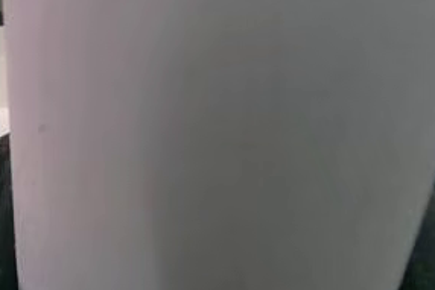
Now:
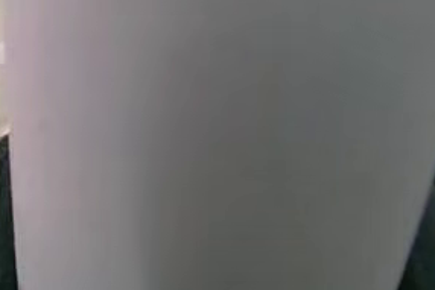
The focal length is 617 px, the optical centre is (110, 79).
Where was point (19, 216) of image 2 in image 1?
on the gripper
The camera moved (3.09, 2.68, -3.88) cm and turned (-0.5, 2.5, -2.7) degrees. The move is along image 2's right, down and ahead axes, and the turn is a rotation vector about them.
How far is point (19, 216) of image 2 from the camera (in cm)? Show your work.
In image 1: it moves with the camera, so can't triangulate
Estimated depth ≈ 6.0 cm
